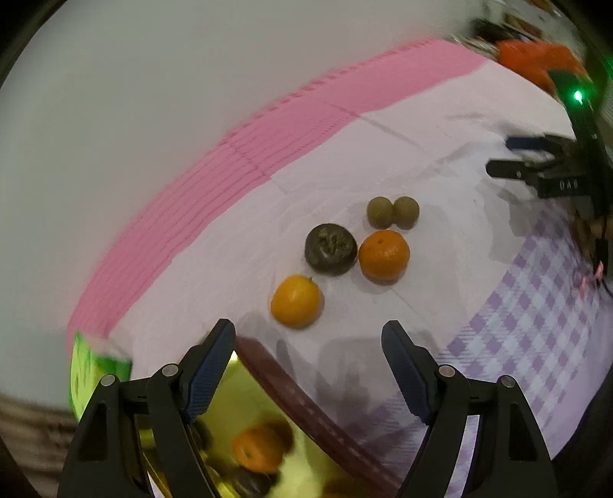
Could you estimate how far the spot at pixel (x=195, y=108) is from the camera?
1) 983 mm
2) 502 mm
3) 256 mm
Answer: 3
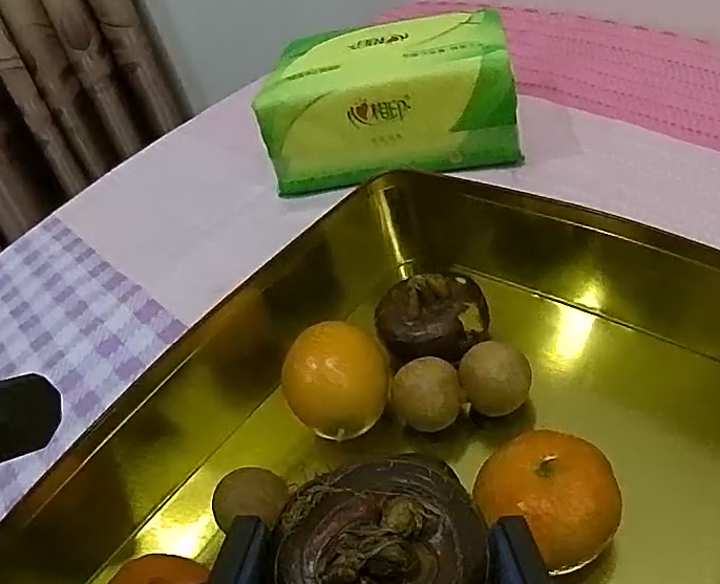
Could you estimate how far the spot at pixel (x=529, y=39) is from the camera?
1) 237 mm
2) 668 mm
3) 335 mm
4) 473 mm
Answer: 4
